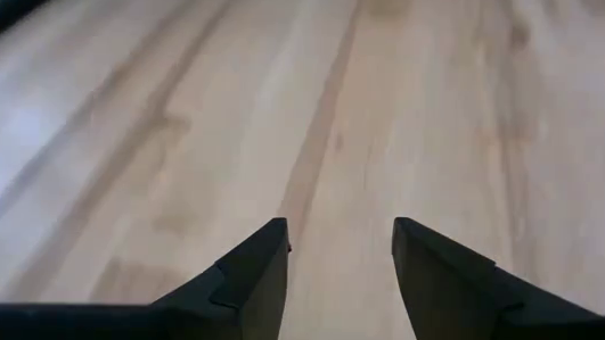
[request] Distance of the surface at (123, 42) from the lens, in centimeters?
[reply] 32.2
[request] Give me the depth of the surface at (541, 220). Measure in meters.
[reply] 0.176
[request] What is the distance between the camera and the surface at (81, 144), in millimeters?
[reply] 235
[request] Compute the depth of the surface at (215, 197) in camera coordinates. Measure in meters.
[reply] 0.199
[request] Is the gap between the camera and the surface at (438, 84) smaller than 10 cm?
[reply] No
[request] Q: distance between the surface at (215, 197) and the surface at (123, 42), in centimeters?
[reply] 21.0
